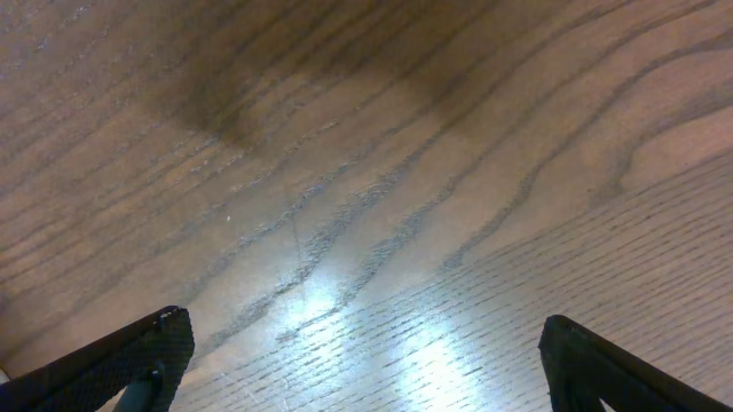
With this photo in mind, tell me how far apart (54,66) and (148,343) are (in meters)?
0.12

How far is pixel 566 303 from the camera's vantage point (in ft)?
0.53

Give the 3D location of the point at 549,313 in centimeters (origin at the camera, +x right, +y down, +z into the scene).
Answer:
(8.2, 4.8, 16.3)

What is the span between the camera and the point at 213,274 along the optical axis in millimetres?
157

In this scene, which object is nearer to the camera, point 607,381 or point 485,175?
point 607,381

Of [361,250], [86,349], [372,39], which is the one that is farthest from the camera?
[361,250]

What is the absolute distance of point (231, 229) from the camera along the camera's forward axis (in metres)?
0.15

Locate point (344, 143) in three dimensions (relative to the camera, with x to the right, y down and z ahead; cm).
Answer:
(-0.7, -2.3, 14.3)

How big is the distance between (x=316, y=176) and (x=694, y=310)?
176 millimetres

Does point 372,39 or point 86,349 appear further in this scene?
point 372,39

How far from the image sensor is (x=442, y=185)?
0.484 ft

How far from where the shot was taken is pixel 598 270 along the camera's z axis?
0.518 ft

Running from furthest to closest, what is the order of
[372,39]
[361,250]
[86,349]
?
[361,250], [372,39], [86,349]

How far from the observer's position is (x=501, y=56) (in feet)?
0.44

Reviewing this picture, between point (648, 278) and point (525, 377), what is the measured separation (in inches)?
2.73

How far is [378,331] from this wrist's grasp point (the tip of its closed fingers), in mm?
73

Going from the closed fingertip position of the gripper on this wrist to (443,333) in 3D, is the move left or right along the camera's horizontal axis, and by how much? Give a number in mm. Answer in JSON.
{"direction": "right", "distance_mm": 36}

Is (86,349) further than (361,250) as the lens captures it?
No

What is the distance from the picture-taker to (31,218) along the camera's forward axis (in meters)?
0.15

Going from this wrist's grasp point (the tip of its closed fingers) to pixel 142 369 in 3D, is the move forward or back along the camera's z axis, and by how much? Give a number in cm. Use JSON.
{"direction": "back", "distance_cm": 1.8}

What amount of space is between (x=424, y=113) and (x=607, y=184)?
8.0cm

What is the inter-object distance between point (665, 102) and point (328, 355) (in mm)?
171

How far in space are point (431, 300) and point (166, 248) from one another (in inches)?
4.47

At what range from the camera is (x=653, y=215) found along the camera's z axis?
0.497ft

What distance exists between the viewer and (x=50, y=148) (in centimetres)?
14.2

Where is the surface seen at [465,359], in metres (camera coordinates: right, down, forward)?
(0.047, 0.071, 0.169)

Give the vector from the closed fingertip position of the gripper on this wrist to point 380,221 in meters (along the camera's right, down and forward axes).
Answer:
(0.007, -0.028, 0.056)
